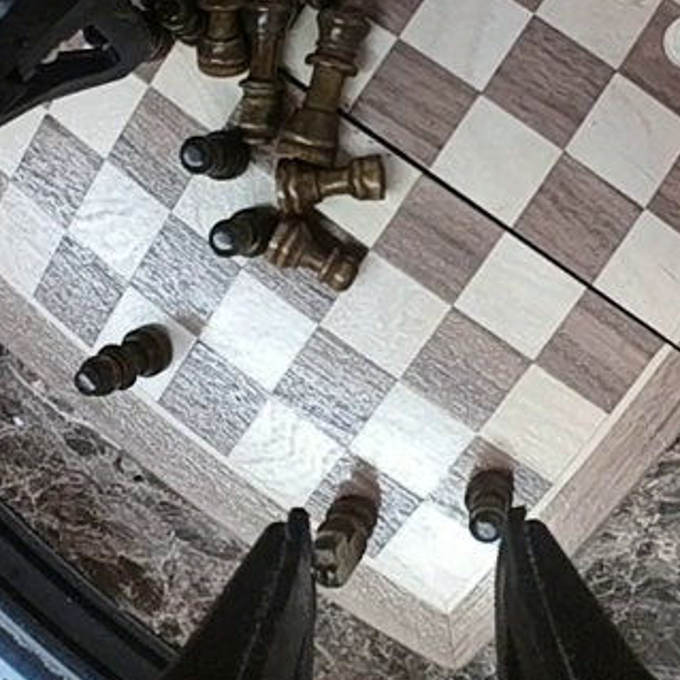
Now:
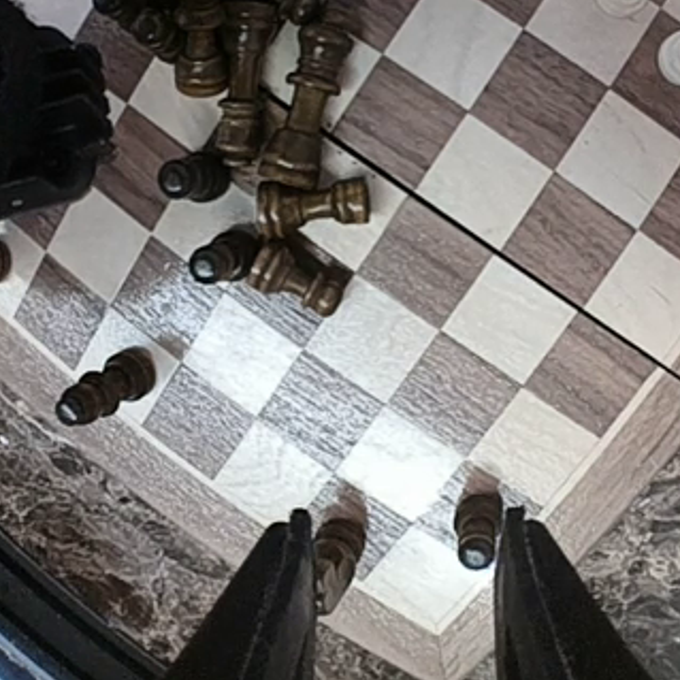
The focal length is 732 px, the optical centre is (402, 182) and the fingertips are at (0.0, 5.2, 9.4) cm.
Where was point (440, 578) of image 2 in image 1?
[450, 556]
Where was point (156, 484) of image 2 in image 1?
[170, 461]
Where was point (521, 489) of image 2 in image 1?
[531, 465]
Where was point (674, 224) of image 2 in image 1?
out of view
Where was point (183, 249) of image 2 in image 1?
[202, 225]
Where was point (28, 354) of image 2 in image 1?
[47, 332]
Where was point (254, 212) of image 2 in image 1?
[273, 189]
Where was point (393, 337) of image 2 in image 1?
[406, 313]
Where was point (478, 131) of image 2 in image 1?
[490, 111]
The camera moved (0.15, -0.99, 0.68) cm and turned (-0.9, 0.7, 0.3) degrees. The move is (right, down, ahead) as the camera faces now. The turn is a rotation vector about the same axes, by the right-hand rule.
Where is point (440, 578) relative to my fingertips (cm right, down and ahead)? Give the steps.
In image 1: (450, 556)
Lens distortion: too large to triangulate
Depth ≈ 21.9 cm
Right of the camera ≈ 1.3 cm
Down from the camera ≈ 13.2 cm
Offset = (right, down, depth) − fingertips = (1.3, 13.2, 21.9) − (0.0, 5.2, 9.4) = (1.3, 8.0, 12.5) cm
Is that point where the fingertips would close? no
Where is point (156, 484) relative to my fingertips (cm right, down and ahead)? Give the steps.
In image 1: (170, 461)
Lens distortion: too large to triangulate
Depth ≈ 22.9 cm
Right of the camera ≈ -8.5 cm
Down from the camera ≈ 10.4 cm
Offset = (right, down, depth) − fingertips = (-8.5, 10.4, 22.9) − (0.0, 5.2, 9.4) = (-8.5, 5.2, 13.5) cm
Is that point where the fingertips would close? no
